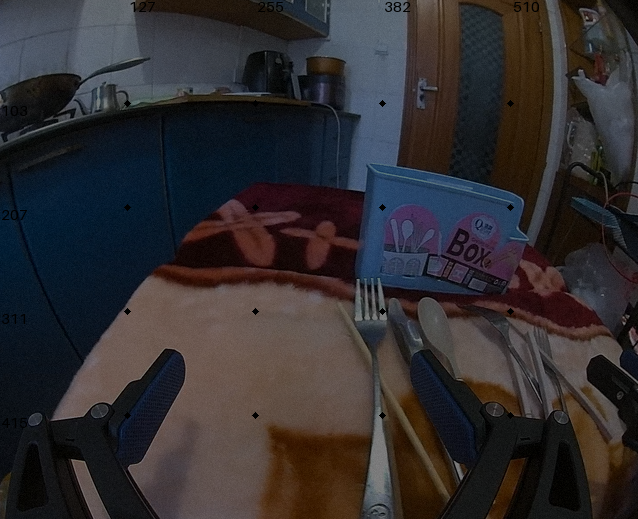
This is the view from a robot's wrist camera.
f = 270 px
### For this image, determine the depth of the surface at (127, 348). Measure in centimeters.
approx. 15.6 cm

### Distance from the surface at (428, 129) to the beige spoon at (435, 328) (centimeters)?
approx. 139.0 cm

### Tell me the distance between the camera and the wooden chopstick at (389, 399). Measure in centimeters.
approx. 14.7 cm

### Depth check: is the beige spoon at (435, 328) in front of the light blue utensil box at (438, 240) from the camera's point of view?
yes

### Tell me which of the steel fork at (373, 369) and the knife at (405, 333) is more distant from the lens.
the knife

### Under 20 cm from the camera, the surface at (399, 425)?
yes

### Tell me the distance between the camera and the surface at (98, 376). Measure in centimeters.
approx. 12.8 cm

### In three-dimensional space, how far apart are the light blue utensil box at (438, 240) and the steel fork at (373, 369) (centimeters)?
approx. 13.2 cm

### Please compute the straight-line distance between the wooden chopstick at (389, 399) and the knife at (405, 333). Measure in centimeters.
approx. 5.7 cm

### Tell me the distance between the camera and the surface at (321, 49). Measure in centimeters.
approx. 135.0 cm

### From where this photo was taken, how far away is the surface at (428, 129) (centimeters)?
approx. 125.2 cm

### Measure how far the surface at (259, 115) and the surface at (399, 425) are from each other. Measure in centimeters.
approx. 91.2 cm

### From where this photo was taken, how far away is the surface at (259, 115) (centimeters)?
approx. 80.0 cm

